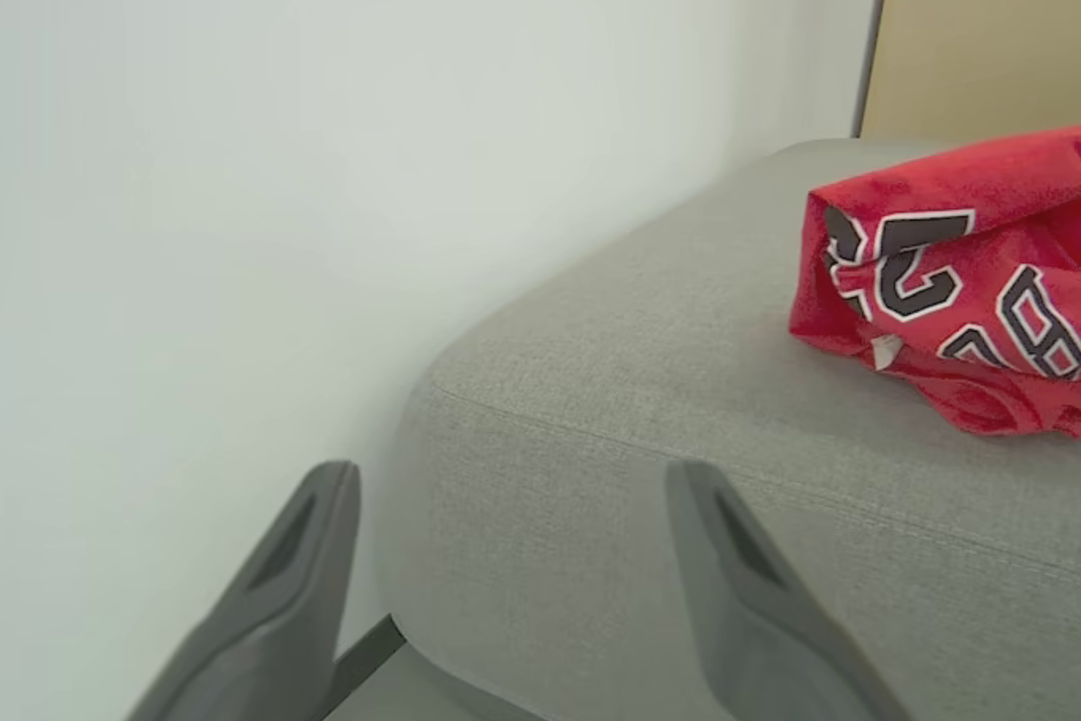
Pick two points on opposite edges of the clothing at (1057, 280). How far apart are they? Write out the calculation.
Physical span ≈ 13.8 cm
Edge pixels: (1051, 429), (1065, 129)
Apparent span = sqrt((1065 - 1051)^2 + (429 - 129)^2) = 300 px
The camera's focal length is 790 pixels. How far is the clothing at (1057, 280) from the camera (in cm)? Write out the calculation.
Depth = focal length * physical span / apparent span = 790 * 13.8 / 300 = 36.3 cm
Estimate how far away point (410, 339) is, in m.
0.64
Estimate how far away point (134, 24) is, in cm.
39.3
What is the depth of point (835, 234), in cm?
38.7
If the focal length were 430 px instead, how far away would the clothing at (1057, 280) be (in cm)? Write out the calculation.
Depth = focal length * physical span / apparent span = 430 * 13.8 / 300 = 19.8 cm
